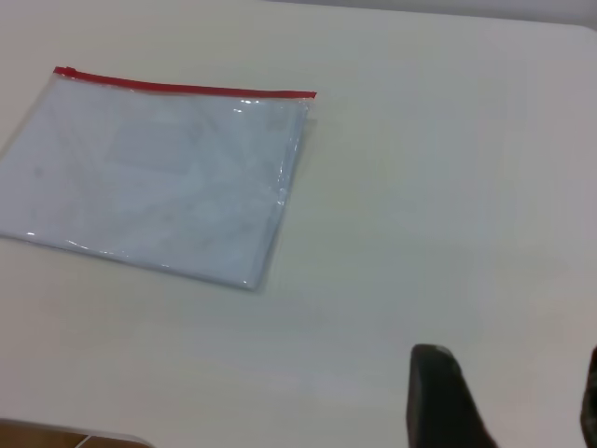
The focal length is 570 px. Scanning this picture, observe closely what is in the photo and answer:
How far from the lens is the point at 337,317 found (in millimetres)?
511

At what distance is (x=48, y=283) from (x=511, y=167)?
1.558 ft

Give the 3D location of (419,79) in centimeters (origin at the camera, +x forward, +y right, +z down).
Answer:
(66.7, 14.7, -17.5)

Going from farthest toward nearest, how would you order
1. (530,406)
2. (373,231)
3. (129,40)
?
(129,40), (373,231), (530,406)

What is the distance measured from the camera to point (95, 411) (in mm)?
472

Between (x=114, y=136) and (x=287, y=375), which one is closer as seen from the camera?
(x=287, y=375)

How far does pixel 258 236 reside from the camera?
557mm

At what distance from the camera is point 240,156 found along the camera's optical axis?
610 mm

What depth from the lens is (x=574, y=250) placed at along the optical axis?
543 millimetres

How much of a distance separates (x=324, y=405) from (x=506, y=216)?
0.857ft

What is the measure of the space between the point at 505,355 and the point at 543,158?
0.23 m

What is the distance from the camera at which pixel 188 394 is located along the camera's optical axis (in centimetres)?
47.8

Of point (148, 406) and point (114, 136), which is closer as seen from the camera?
point (148, 406)

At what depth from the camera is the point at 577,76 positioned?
667 millimetres

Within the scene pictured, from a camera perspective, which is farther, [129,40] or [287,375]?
[129,40]

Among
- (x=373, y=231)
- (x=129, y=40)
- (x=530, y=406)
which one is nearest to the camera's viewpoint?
(x=530, y=406)

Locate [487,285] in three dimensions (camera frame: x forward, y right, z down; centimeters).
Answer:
(52.5, 17.8, 5.2)

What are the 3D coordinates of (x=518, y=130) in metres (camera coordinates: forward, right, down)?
(0.624, 0.245, -0.108)

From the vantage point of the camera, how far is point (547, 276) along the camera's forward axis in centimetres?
52.8

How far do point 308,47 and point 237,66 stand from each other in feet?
0.30

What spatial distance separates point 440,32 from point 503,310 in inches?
14.78

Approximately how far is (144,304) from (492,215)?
1.140ft

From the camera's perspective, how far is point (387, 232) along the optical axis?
0.56 m
